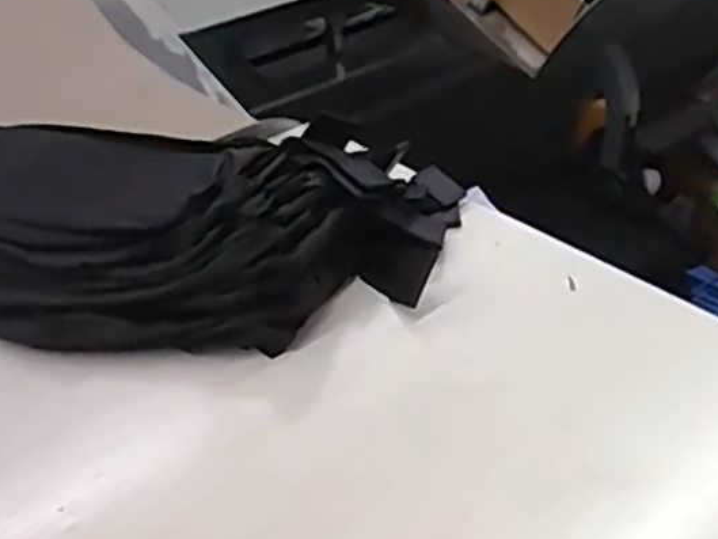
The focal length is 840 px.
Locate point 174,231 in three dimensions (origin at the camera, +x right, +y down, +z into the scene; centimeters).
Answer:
(-10.8, -2.1, 49.8)

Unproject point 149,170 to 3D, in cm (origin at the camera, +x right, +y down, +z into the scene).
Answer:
(-13.7, -6.3, 56.6)

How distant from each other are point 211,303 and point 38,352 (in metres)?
0.105

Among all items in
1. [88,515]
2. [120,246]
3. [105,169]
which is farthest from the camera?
[105,169]

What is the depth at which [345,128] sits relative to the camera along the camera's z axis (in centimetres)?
61.3

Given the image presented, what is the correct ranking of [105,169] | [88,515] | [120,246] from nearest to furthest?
[88,515], [120,246], [105,169]

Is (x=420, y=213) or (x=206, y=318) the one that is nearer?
(x=206, y=318)

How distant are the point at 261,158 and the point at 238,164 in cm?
1.6

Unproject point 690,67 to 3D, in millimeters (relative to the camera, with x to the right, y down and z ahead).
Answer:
(673, -403, 1776)

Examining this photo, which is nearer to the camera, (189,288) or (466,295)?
(189,288)

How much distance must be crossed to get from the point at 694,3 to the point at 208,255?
140.9 centimetres

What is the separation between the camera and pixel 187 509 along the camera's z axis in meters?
0.457

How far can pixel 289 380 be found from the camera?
1.577 ft

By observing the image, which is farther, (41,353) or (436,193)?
(436,193)

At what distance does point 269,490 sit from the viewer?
466 mm

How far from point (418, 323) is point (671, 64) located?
4.767 ft

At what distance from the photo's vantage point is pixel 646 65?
5.712 feet

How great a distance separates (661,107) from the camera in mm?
1884

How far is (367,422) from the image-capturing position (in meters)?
0.475

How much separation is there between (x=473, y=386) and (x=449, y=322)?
1.87 inches

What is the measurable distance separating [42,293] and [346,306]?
0.598ft

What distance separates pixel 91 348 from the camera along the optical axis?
0.487 meters

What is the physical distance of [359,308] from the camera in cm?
52.4
